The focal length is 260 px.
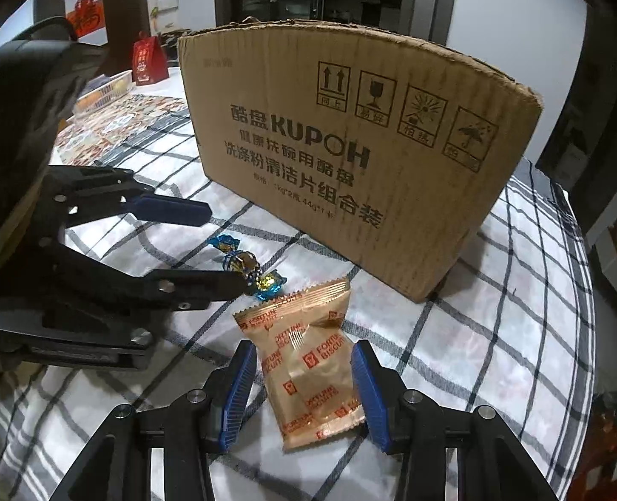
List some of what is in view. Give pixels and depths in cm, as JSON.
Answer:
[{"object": "brown corrugated cardboard box", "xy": [364, 153], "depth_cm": 12.2}, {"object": "orange rectangular foil biscuit packet", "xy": [309, 366], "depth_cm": 11.4}]

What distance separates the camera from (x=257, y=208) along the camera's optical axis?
22.7 centimetres

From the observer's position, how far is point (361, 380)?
3.83 inches

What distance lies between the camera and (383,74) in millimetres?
87

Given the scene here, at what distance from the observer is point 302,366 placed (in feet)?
0.375

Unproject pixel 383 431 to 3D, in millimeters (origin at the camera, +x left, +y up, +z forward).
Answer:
(-24, -56, 65)

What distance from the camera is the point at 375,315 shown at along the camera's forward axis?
16.8 cm

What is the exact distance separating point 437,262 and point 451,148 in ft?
0.221

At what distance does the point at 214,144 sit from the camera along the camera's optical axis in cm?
20.0

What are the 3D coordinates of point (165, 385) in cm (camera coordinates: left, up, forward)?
(9.0, -8.2, 13.0)

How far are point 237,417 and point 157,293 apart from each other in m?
0.058

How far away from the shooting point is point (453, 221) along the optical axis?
0.367 ft

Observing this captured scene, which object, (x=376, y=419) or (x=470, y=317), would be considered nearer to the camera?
(x=376, y=419)

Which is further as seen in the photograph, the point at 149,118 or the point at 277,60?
the point at 149,118

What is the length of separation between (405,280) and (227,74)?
0.585ft

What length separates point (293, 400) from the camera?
11.3cm

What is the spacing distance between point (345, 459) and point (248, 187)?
210 mm

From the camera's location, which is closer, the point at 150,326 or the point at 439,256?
the point at 150,326
